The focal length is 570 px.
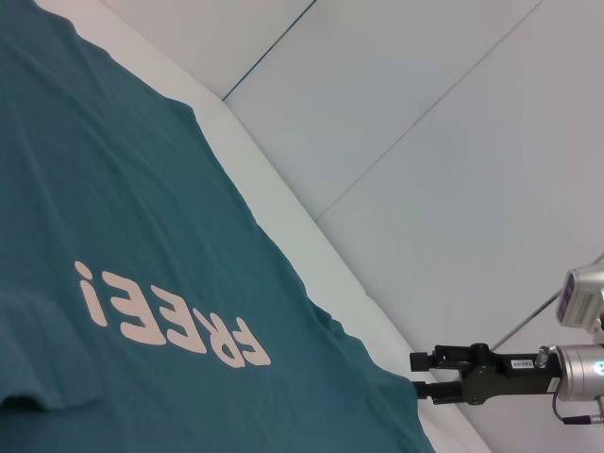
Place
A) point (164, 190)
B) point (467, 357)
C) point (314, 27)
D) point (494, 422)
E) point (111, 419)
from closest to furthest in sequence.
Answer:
1. point (111, 419)
2. point (164, 190)
3. point (467, 357)
4. point (494, 422)
5. point (314, 27)

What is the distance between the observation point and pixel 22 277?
0.280m

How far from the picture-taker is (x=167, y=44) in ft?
3.522

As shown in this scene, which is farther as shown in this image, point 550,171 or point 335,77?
point 335,77

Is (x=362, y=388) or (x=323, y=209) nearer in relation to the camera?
(x=362, y=388)

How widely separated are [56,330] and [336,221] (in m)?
0.804

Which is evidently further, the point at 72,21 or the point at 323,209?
the point at 323,209

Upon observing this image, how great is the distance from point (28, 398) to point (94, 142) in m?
0.307

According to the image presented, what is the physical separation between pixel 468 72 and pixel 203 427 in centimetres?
83.9

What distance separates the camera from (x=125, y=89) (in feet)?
2.204

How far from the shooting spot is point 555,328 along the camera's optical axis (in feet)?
2.658

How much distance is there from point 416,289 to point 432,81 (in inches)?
14.34

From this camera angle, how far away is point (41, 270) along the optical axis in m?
0.298

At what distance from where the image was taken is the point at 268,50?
3.922ft

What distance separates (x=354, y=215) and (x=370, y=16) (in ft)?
1.267

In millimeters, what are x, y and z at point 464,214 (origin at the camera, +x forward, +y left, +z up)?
(922, -269, 26)

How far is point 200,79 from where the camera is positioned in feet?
3.824

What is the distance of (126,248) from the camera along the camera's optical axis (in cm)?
39.0

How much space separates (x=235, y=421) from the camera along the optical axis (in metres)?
0.336

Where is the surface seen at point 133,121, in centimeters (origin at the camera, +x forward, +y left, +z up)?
(61.0, 17.1, 11.6)

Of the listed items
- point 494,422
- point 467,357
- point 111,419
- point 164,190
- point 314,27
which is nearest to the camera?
point 111,419

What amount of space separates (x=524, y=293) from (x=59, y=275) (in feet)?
2.327

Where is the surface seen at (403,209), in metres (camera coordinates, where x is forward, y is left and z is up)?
(0.979, -0.182, 0.036)
